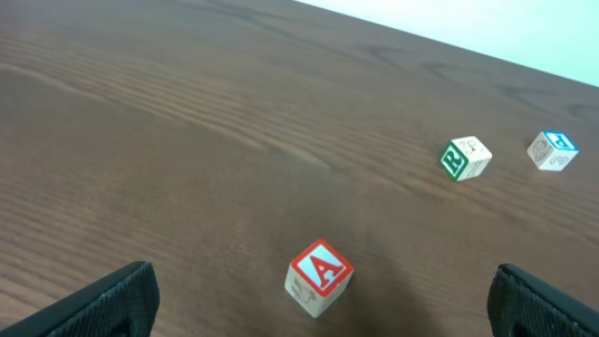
Relative to the TCP, is the wooden letter block at column 552, row 150 off to the right?
=> yep
How far forward until the jaws are level with the wooden letter block at column 552, row 150? Use a full sentence.
=> The forward distance from the fingertips along the approach axis to the wooden letter block at column 552, row 150 is 0.259 m.
